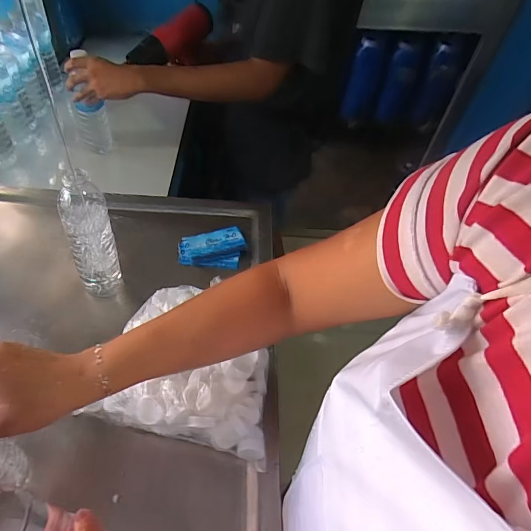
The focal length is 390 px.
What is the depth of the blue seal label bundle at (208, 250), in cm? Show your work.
Edges: (178, 247), (247, 247)
Actual span: about 11.7 cm
Span in the image = 247 - 178 = 69 px
Depth = focal length * actual span / span in the image = 390 * 11.7 / 69 = 66.1 cm
